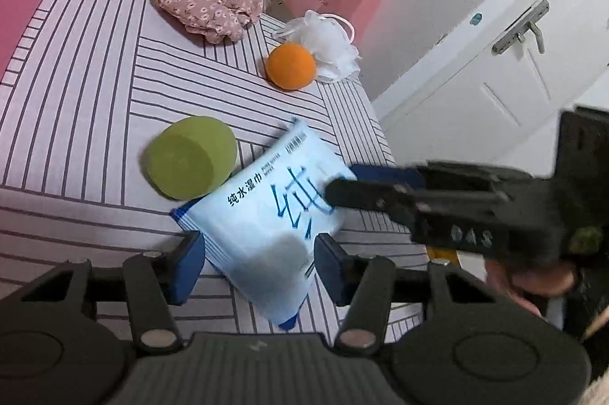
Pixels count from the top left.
Operator: The green sponge at pixel (191, 163) would linger in the frame longest under a pan in which direction, right or left?
Robot: left
Operator: To crop the orange sponge at pixel (291, 66) out of the photo while keeping the green sponge at pixel (191, 163), which edge should you trim from: top or bottom?
Robot: top
Operator: If the green sponge at pixel (191, 163) were moved to the other side of the orange sponge at pixel (291, 66), which way would it travel in the picture, right or left?
Robot: right
Operator: If you index the photo as a matrix with rows counted from the top, does the white-and-blue wet wipes pack sit in an earlier row than the orange sponge at pixel (291, 66)?
Robot: no
